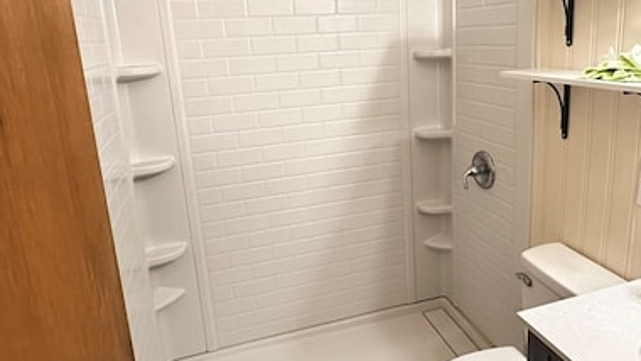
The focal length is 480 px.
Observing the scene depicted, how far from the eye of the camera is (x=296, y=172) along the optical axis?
7.81ft

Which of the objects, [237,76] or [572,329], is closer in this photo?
[572,329]

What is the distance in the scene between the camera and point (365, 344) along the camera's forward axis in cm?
251

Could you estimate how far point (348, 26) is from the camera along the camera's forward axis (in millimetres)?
2215

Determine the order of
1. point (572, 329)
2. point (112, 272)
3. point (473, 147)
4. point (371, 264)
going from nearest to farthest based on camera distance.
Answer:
point (112, 272)
point (572, 329)
point (473, 147)
point (371, 264)

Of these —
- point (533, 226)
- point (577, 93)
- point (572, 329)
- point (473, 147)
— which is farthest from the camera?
point (473, 147)

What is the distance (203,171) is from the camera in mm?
2286

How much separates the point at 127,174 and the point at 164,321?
0.78 metres

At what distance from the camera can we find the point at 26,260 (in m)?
0.65

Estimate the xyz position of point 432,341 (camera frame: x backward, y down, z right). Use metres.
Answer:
(-2.47, 0.82, 0.58)

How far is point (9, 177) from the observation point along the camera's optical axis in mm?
611

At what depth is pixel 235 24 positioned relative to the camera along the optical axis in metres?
2.13

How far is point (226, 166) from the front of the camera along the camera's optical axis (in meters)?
2.30

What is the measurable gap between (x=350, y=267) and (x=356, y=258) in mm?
56

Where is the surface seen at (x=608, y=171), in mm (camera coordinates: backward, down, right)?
(-1409, -27, 900)

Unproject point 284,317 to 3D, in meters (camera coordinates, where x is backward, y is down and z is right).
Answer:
(-2.58, 0.70, -0.17)

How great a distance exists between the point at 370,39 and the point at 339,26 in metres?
0.16

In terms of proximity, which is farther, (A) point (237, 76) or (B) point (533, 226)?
(A) point (237, 76)

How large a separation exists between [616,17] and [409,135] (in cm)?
124

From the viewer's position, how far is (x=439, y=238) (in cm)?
261

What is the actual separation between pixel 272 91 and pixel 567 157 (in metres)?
1.31

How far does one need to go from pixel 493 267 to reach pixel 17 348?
1.88 meters

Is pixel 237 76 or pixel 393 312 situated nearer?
pixel 237 76
